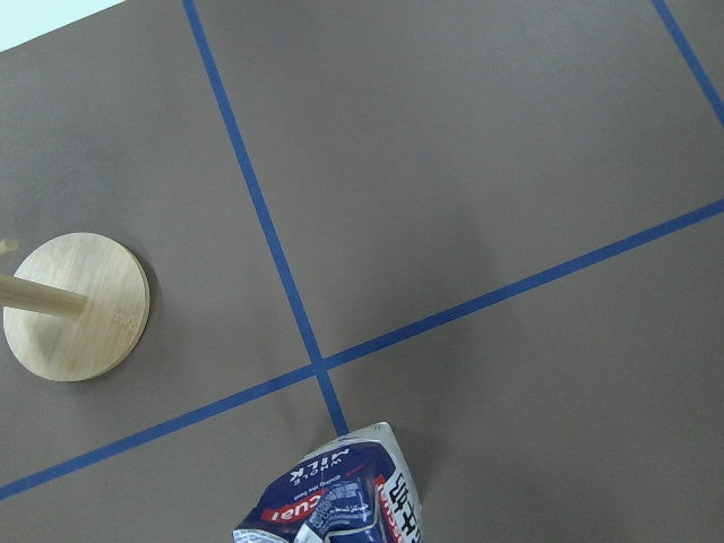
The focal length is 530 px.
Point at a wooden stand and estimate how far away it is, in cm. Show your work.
Pixel: (76, 300)
Edge pixels: (8, 341), (144, 273)
Size in the image = √((144 − 8)² + (341 − 273)²) = 152 px
True size ≈ 12.8 cm
Depth = focal length × true size ÷ size in the image = 530 × 12.8 ÷ 152 = 44.6 cm
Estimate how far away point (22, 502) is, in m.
0.432
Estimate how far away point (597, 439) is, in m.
0.409
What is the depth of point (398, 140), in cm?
46.6
